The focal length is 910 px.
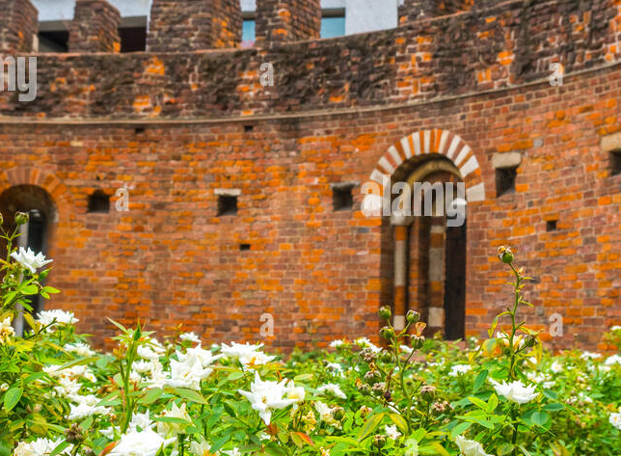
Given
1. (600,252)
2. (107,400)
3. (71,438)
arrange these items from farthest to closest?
(600,252) > (107,400) > (71,438)

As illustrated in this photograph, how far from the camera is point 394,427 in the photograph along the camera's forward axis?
2.53 metres

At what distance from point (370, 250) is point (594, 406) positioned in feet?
31.3

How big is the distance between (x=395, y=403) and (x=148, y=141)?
13.8m

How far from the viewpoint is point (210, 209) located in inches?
614

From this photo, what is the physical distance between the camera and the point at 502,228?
41.5 ft

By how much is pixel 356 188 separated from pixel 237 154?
7.63 feet

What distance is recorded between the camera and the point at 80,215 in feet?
53.4

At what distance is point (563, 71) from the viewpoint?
12.0 metres

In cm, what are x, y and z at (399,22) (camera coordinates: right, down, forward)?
(143, -327, 1447)

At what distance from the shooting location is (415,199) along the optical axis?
1407 centimetres

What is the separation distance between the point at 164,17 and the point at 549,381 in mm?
13797

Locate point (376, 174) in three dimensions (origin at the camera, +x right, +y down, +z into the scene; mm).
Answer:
(1030, -836, 14094)

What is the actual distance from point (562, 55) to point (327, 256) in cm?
484

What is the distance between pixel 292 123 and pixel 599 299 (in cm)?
612

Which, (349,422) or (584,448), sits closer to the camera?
(349,422)

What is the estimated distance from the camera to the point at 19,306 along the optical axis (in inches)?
110

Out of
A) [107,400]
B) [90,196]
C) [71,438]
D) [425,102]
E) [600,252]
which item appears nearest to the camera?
[71,438]

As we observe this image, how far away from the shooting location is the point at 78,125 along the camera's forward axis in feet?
54.1

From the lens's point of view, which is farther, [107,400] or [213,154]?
[213,154]

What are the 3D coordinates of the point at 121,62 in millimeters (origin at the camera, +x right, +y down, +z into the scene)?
(-3257, -2893, 16437)

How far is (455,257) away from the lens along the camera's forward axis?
47.0 ft
